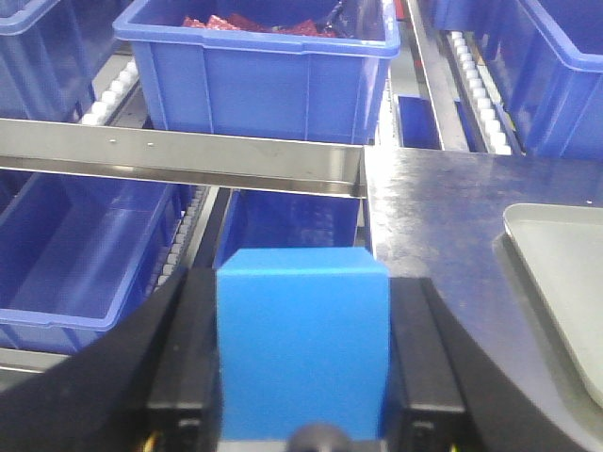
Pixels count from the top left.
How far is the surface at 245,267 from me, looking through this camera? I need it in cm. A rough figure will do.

10 cm

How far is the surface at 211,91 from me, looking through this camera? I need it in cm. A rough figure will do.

62 cm

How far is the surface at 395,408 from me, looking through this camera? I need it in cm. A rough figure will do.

9 cm

